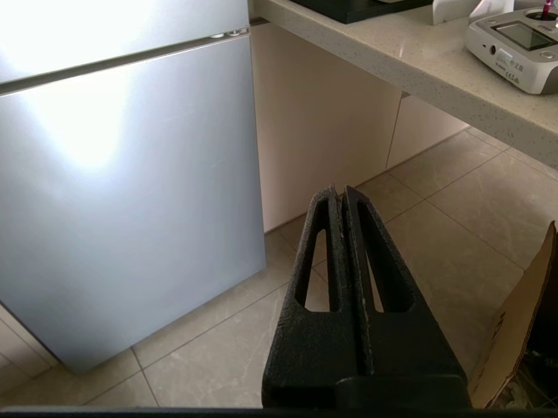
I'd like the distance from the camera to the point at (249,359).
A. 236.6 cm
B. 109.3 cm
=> B.
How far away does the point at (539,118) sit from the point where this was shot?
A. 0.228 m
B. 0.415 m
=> B.
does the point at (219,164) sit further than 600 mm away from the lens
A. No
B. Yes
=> B.
